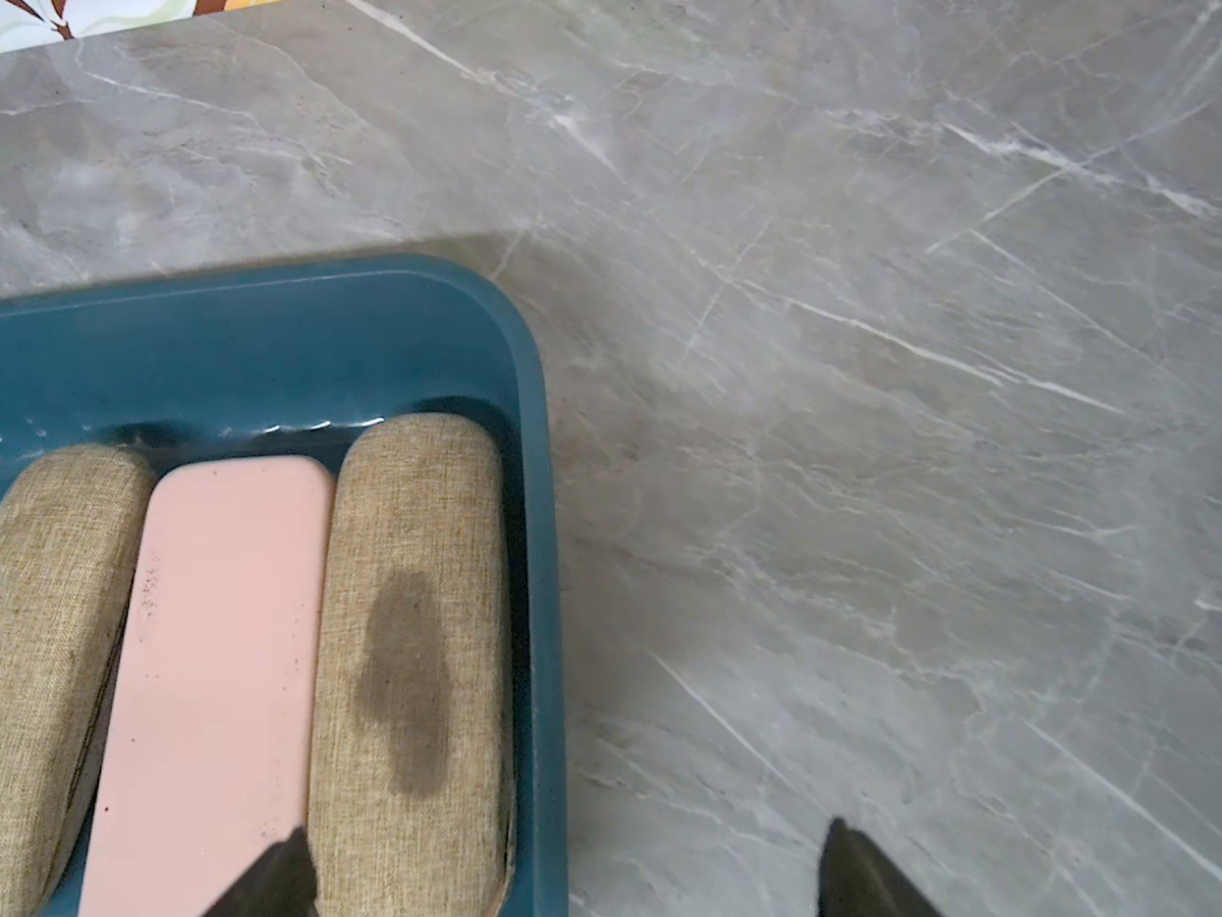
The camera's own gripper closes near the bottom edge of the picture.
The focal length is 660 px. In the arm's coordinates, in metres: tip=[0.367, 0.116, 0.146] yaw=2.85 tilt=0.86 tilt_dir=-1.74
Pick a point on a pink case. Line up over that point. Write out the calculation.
Pink case: at (214, 693)
Going straight down, the gripper lands at: (609, 830)
Offset right in the picture ≈ -0.125 m
Offset up in the picture ≈ 0.037 m
Picture right, in the arm's axes = (cos(yaw), sin(yaw)) = (cos(2.85), sin(2.85)) = (-0.958, 0.287)
Picture up, in the arm's axes = (-sin(yaw), cos(yaw)) = (-0.287, -0.958)
Move = offset right · picture right + offset up · picture up = -0.125 · (-0.958, 0.287) + 0.037 · (-0.287, -0.958) = (0.109, -0.071) m
Target = tip + move = (0.367, 0.116) + (0.109, -0.071) = (0.476, 0.045) m
Distance to move = √(0.109² + (-0.071)²) = 0.130 m
Lined up before moving (within 0.02 m)? 0.130 ≥ 0.02, so no
